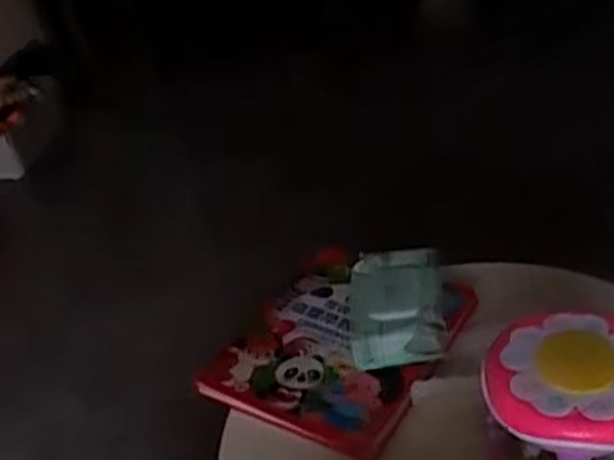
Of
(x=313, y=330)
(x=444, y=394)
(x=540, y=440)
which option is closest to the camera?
(x=540, y=440)

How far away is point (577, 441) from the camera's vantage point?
2.178 ft

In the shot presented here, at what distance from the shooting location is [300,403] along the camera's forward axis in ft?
3.110

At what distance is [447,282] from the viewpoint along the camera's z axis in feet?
3.481

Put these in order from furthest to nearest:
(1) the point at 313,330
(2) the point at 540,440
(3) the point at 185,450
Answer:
(3) the point at 185,450 > (1) the point at 313,330 > (2) the point at 540,440

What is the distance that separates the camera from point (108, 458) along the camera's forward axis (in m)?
1.436

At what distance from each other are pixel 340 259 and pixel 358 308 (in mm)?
94

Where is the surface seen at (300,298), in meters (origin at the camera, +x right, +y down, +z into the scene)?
(-0.008, 0.091, 1.074)

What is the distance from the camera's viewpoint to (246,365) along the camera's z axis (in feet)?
3.216

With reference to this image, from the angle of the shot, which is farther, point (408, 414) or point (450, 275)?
point (450, 275)

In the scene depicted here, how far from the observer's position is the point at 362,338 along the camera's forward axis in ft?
3.103

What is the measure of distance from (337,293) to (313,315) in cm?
4.6

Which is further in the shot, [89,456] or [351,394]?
[89,456]

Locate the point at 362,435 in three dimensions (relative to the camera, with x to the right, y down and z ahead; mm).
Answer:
(60, 222, 874)

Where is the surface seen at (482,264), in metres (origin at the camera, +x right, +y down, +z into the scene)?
(0.239, 0.047, 1.100)

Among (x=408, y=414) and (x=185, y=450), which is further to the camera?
(x=185, y=450)

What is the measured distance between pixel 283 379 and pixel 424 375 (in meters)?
0.168

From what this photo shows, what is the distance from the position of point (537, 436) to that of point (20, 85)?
72.77 inches

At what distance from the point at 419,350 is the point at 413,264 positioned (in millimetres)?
149

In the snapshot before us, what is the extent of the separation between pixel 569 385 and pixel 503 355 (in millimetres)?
64

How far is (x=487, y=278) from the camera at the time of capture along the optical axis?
1.078 meters

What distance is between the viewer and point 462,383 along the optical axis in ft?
2.981

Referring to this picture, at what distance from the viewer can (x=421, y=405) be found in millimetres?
931
